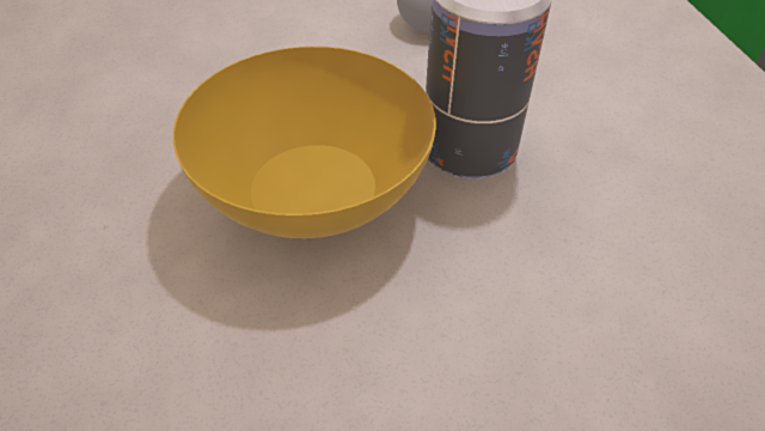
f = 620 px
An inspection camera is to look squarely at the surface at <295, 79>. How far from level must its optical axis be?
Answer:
25 degrees.
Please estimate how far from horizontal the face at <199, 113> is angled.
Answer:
73 degrees.
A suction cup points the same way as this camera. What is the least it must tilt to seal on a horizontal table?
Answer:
42 degrees.
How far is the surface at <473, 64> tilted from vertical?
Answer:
0 degrees.
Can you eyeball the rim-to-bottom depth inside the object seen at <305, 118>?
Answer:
5.5cm.
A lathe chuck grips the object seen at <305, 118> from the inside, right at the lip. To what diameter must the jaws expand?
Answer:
14.8cm.
